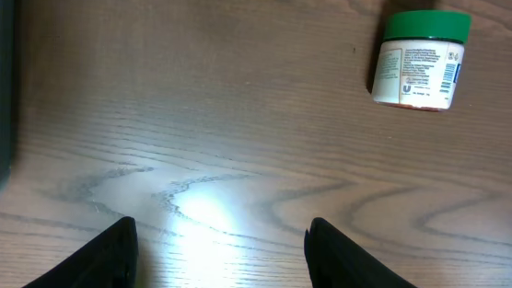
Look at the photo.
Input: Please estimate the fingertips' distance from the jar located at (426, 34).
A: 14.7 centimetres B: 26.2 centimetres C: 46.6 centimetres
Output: B
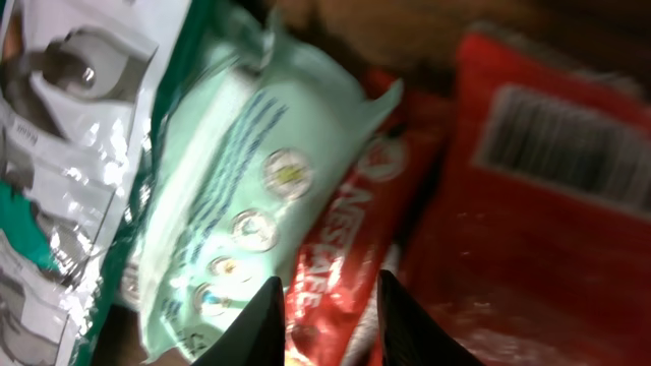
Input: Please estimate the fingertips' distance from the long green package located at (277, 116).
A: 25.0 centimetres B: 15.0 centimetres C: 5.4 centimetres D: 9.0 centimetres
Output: C
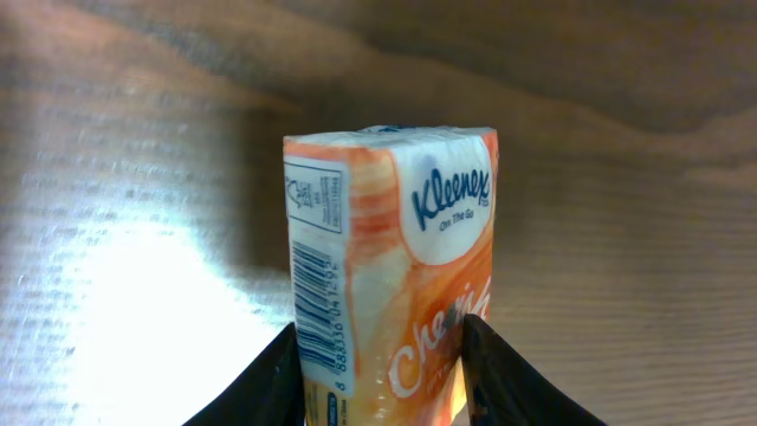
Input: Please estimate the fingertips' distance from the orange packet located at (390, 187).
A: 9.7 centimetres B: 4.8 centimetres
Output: B
